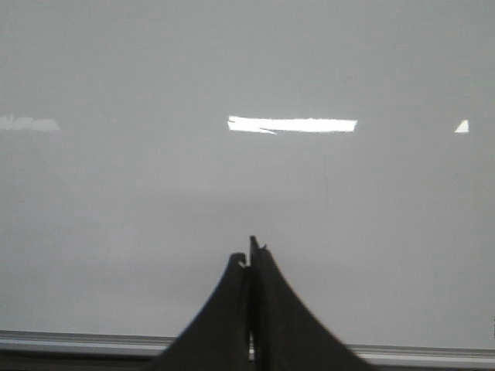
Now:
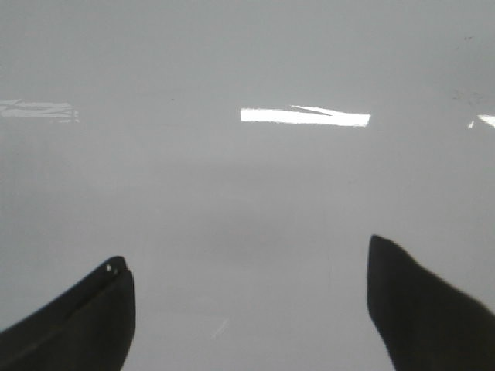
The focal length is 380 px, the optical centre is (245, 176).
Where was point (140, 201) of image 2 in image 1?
[104, 107]
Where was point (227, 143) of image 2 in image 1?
[204, 36]
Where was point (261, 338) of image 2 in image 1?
hidden
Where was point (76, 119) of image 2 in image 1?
[30, 13]
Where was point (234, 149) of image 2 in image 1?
[213, 42]
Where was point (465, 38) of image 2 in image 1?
out of view
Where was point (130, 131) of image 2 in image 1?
[92, 25]
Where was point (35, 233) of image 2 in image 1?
out of view
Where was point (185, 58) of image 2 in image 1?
out of view
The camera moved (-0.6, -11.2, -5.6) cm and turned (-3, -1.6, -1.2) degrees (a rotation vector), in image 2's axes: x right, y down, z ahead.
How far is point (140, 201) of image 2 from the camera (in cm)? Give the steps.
Match in image 1: (104, 107)
Lens distortion: small
With the camera's turn undone = (104, 107) rotated by (3, 1.6, 1.2) degrees = (116, 84)
Parallax in y = 84 - 201 = -117 px
Pixels from centre = 84 - 176 = -92 px
Depth = (focal length × move down - pixels from centre × move ahead) / parallax = (380 × (-11.2) - (-92) × (-5.6)) / (-117) = (-4256 - 515.2) / (-117) = -4771.2 / (-117) = 40.8 cm
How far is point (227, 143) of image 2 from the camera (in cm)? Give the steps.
Match in image 1: (204, 36)
Lens distortion: small
With the camera's turn undone = (204, 36) rotated by (3, 1.6, 1.2) degrees = (217, 13)
Parallax in y = 13 - 143 = -130 px
Pixels from centre = 13 - 176 = -163 px
Depth = (focal length × move down - pixels from centre × move ahead) / parallax = (380 × (-11.2) - (-163) × (-5.6)) / (-130) = (-4256 - 912.8) / (-130) = -5168.8 / (-130) = 39.8 cm
